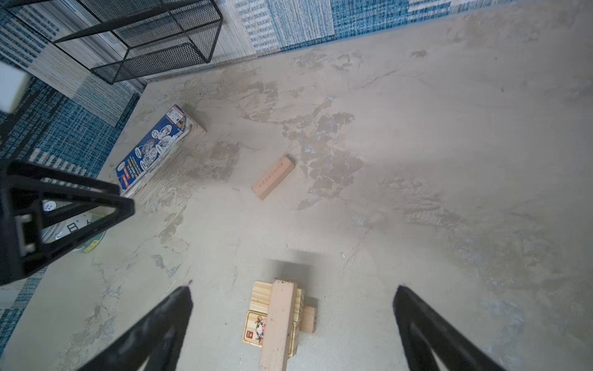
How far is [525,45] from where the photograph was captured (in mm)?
296

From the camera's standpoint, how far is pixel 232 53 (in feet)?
1.769

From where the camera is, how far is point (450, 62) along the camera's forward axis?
1.068 feet

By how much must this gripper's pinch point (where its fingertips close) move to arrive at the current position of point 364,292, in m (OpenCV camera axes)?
(0.084, 0.070, 0.151)

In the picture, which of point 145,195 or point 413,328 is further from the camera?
point 145,195

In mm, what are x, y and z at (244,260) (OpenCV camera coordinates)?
(-73, 108, 311)

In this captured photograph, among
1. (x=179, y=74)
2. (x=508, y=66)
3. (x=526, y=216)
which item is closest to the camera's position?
(x=526, y=216)

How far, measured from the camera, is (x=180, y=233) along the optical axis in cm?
37.2

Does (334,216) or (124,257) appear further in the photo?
(124,257)

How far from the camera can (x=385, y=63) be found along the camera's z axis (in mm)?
367

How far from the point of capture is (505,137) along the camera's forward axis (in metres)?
0.259

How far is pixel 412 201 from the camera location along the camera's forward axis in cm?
26.6

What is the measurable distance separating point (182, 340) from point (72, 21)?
800 millimetres

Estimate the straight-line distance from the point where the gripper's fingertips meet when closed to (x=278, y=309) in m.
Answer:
0.139

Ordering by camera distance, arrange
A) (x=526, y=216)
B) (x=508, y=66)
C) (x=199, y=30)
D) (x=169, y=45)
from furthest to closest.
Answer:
(x=169, y=45) > (x=199, y=30) > (x=508, y=66) > (x=526, y=216)

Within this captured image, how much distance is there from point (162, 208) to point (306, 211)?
11.62 inches

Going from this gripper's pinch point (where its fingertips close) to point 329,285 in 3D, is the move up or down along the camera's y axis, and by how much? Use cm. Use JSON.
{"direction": "down", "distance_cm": 7.0}

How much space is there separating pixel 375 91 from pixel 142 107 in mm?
629

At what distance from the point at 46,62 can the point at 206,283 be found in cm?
65.0

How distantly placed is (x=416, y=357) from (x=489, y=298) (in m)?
0.201

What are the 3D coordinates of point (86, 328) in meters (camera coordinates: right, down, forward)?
(-0.358, 0.235, 0.360)

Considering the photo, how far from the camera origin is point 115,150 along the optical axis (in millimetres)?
558

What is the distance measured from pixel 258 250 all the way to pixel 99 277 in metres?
0.336

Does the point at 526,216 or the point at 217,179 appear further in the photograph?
the point at 217,179

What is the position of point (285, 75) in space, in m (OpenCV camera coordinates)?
(-0.018, -0.213, 0.443)

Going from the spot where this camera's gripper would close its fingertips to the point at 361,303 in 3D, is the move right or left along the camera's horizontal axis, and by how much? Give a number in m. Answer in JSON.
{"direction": "right", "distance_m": 0.080}

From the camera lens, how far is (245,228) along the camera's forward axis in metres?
0.332
